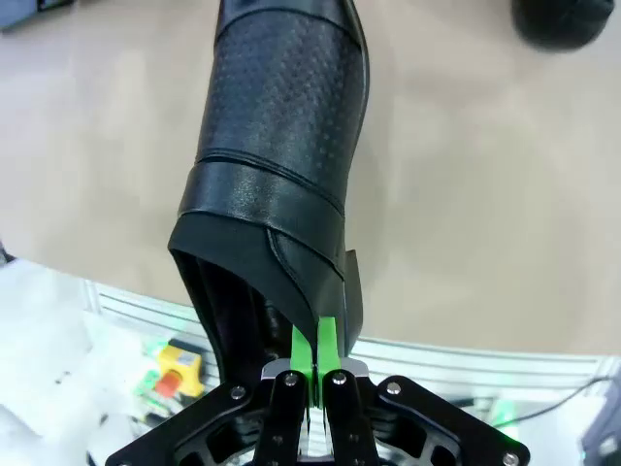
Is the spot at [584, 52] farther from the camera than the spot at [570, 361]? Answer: No.
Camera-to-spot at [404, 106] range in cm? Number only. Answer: 27
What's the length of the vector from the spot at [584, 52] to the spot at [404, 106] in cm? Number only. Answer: 18
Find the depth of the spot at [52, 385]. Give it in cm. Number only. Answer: 47
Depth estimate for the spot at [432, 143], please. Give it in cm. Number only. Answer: 27
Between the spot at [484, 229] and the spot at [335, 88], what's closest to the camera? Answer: spot at [335, 88]
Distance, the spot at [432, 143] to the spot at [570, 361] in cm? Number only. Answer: 45
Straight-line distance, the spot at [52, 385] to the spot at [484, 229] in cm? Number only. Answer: 69
